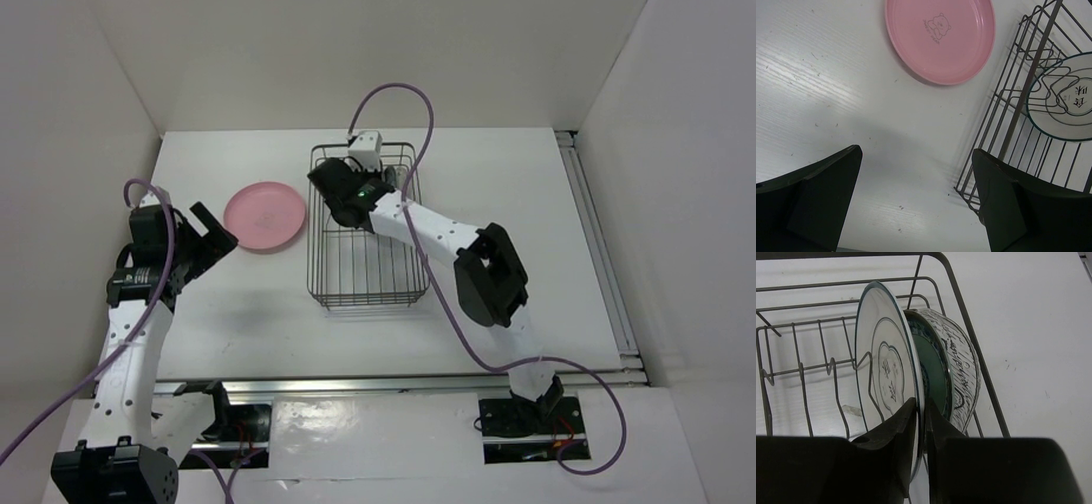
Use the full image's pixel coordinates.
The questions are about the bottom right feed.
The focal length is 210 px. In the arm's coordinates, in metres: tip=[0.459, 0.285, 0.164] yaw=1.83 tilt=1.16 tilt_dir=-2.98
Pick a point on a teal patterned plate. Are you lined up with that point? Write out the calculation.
Teal patterned plate: pixel (937, 374)
Going straight down, the gripper lands at: (920, 403)
Error right in the picture ≈ 0.016 m
Error up in the picture ≈ 0.026 m
Picture right, in the arm's axes = (cos(yaw), sin(yaw)) = (cos(1.83), sin(1.83)) = (-0.256, 0.967)
Picture up, in the arm's axes = (-sin(yaw), cos(yaw)) = (-0.967, -0.256)
Move = error right · picture right + error up · picture up = 0.016 · (-0.256, 0.967) + 0.026 · (-0.967, -0.256) = (-0.029, 0.009) m
New position = tip + move = (0.459, 0.285) + (-0.029, 0.009) = (0.430, 0.294) m
Distance to move = √((-0.029)² + 0.009²) = 0.030 m
Lined up (within 0.02 m)? 0.030 ≥ 0.02, so no
